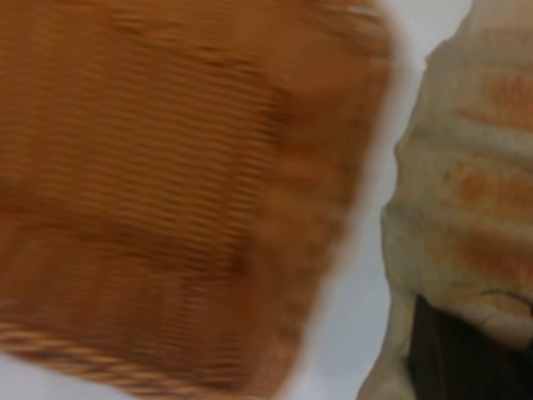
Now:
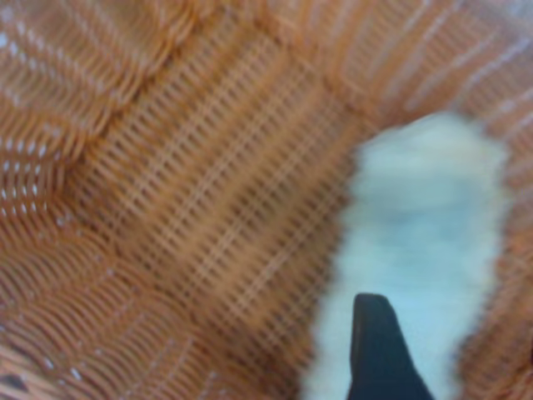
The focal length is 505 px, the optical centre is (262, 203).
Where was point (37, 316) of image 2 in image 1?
out of view
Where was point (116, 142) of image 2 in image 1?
out of view
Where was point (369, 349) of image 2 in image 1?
on the gripper
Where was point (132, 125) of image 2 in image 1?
out of view
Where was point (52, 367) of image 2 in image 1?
out of view
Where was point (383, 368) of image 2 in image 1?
on the gripper
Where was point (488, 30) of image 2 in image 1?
out of view
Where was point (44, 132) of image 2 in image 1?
out of view
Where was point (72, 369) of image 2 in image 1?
out of view
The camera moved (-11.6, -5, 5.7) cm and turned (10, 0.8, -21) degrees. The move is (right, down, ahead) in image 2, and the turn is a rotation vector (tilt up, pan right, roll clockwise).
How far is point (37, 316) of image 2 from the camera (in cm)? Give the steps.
Same point in image 1: out of view, so can't triangulate
Estimated depth: about 17.7 cm
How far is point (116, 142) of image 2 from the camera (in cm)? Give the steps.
Same point in image 1: out of view, so can't triangulate
Estimated depth: about 23.5 cm
